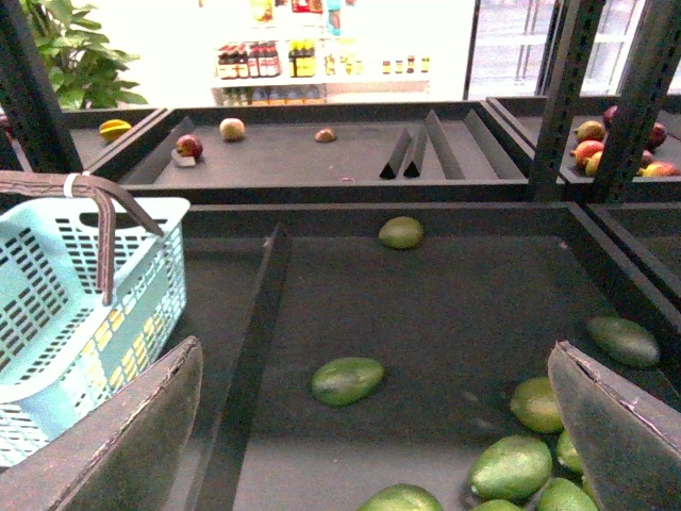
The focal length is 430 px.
> What depth does the camera see the point at (276, 449) at, in inches? A rough figure will do. Format: JSON
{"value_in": 20}
> Work out how far the point at (402, 234) is from the camera's viewpoint. [inches] A rough figure will do. Format: JSON
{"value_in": 34}
> Which is nearer to the camera, would you say: the point at (17, 229) or the point at (26, 112)? Format: JSON
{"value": "point at (17, 229)"}
> Are the camera and the point at (165, 336) separated by more than 20 inches? Format: JSON
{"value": true}
> I'd like the distance from the camera to the point at (439, 372). [inches] A rough figure will do. Format: JSON
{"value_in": 24}
> please estimate depth for the point at (129, 440)
[inches] A rough figure will do. Format: JSON
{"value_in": 3}
